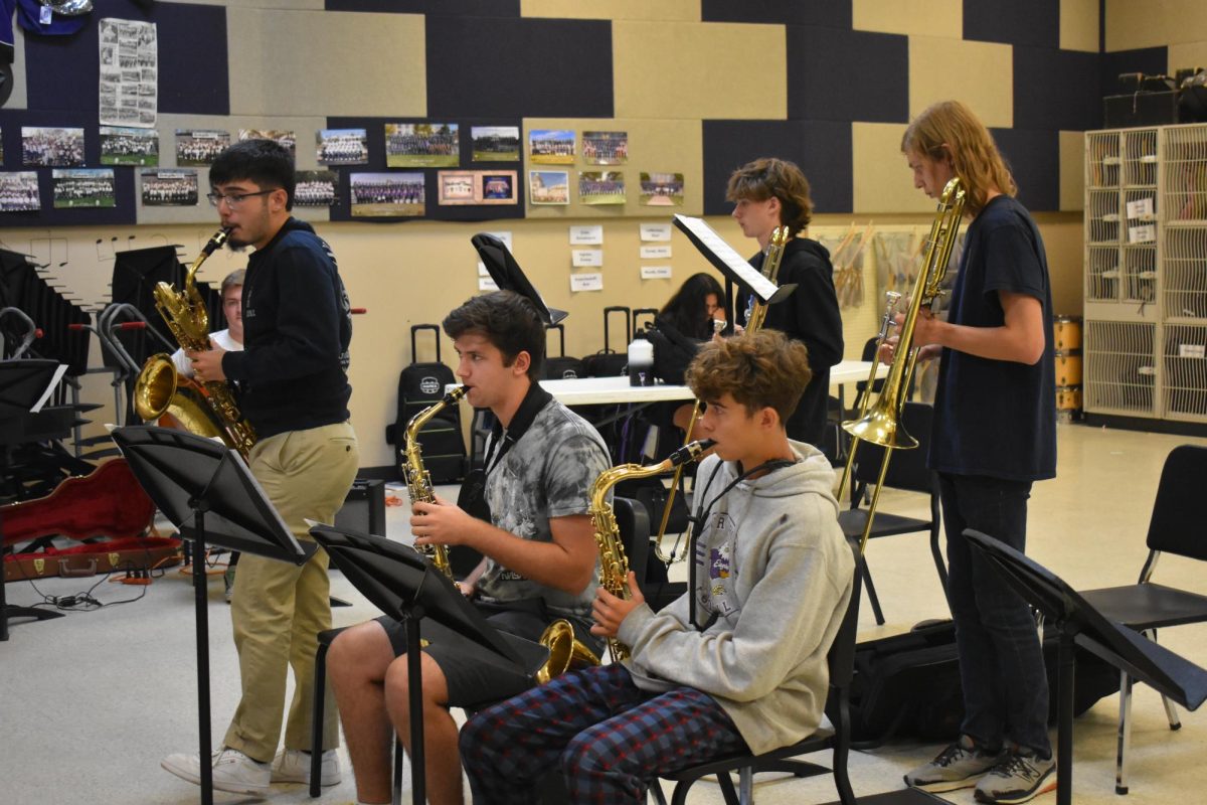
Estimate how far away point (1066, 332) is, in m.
10.75
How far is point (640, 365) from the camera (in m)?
6.58
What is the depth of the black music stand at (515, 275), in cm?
378.5
